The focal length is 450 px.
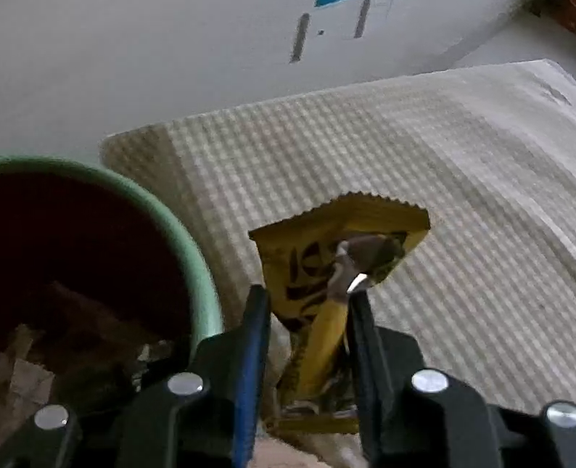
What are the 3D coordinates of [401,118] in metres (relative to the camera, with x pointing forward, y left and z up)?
(0.386, -0.102, 0.103)

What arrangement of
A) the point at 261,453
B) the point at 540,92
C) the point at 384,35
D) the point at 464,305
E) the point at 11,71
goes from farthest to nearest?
the point at 384,35
the point at 540,92
the point at 11,71
the point at 464,305
the point at 261,453

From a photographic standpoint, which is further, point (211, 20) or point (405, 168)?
point (211, 20)

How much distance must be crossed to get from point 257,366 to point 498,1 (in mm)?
1726

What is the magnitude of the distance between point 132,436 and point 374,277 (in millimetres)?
72

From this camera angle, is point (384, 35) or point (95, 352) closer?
point (95, 352)

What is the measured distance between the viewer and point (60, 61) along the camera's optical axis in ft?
1.20

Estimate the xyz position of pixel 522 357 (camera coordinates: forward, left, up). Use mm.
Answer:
(261, -154, -86)

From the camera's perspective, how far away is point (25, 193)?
27.2cm

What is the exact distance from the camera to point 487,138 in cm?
39.4

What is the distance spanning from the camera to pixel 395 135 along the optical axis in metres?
0.37

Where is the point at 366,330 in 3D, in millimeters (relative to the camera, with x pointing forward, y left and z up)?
(97, -17, -22)

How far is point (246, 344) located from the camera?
0.10m

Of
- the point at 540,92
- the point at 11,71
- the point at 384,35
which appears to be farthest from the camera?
the point at 384,35

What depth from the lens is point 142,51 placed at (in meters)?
0.44

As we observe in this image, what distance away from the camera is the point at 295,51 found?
0.66m

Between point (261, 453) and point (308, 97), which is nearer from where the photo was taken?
point (261, 453)

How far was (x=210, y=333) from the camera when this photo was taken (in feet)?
0.68

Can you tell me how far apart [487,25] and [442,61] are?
380 millimetres

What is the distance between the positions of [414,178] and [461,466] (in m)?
0.31

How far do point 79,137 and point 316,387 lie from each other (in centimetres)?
44.1

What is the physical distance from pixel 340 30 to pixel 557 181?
48.9 centimetres

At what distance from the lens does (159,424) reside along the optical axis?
0.07 meters
